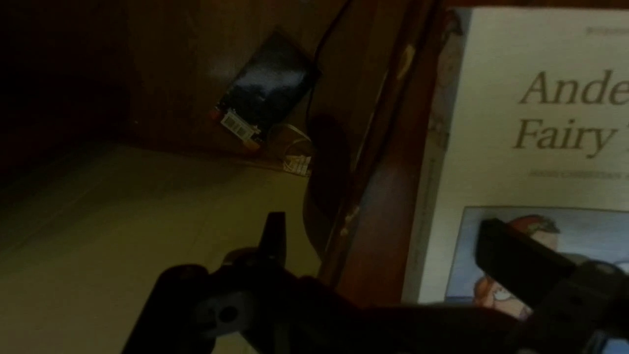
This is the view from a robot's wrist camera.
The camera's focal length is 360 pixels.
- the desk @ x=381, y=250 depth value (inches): 7.2
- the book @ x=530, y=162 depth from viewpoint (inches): 5.4
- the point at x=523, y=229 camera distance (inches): 5.9
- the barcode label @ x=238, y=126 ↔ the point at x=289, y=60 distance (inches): 5.9
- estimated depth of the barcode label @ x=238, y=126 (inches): 26.2
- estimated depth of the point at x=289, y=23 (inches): 24.3
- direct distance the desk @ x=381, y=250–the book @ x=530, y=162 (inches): 3.1
